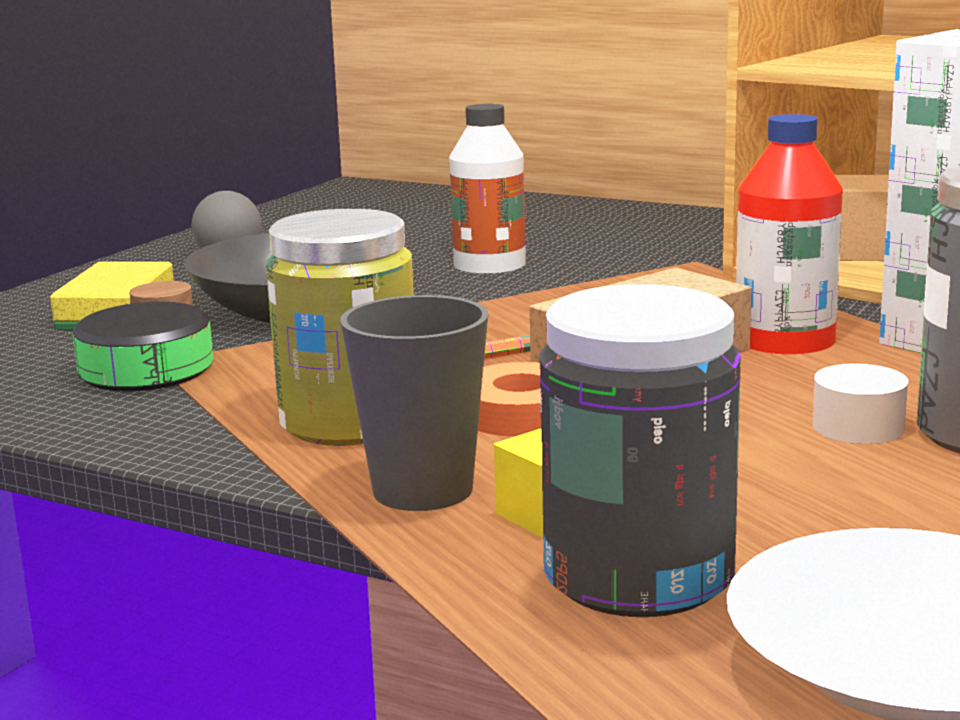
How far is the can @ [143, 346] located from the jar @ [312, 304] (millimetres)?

164 millimeters

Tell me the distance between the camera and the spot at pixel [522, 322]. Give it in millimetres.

1006 millimeters

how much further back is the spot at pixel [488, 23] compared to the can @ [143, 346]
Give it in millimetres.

516 millimeters

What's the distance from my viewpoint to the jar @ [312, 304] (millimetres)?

769 millimeters

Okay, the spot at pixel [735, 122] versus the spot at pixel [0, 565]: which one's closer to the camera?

the spot at pixel [735, 122]

